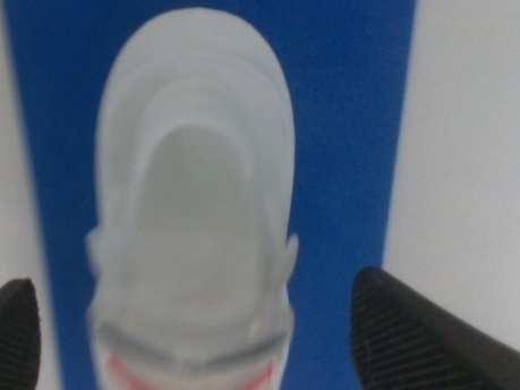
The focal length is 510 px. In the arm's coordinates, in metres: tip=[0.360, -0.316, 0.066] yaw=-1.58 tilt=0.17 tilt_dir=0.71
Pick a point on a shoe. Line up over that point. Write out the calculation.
Shoe: pixel (193, 186)
Going straight down, the gripper lands at: (214, 234)
Error right in the image: about -0.006 m
Error up in the image: about 0.017 m
Image right, in the arm's axes = (cos(yaw), sin(yaw)) = (cos(-1.58), sin(-1.58)) = (-0.009, -1.000)
Image up, in the arm's axes = (-sin(yaw), cos(yaw)) = (1.000, -0.009)
Move = error right * image right + error up * image up = -0.006 * (-0.009, -1.000) + 0.017 * (1.000, -0.009) = (0.017, 0.006) m
Goal = tip + move = (0.360, -0.316) + (0.017, 0.006) = (0.377, -0.310) m
Length of the move = sqrt(0.017^2 + 0.006^2) = 0.018 m
Lined up already (within 0.02 m)? 0.018 < 0.02, so yes
